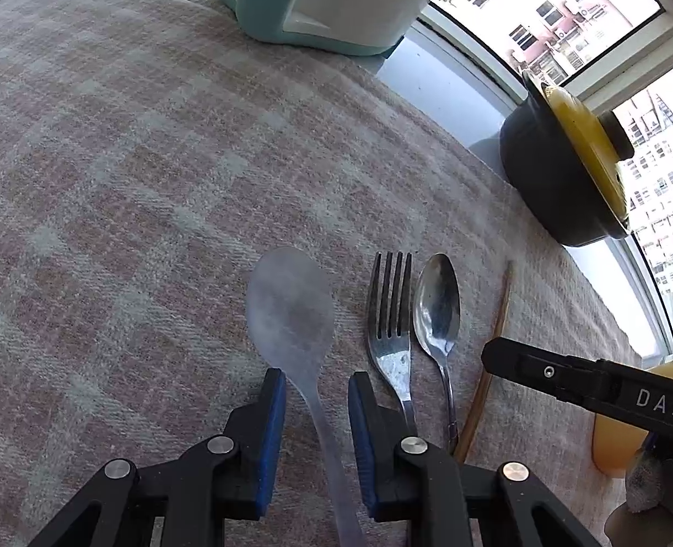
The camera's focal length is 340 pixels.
Ranking the point at (604, 333) and the point at (342, 141) by depth, the farther comes out as the point at (604, 333).
The scene depth at the point at (434, 276) is 16.5 centimeters.
Of the point at (67, 129) and the point at (52, 434), the camera is closer to the point at (52, 434).
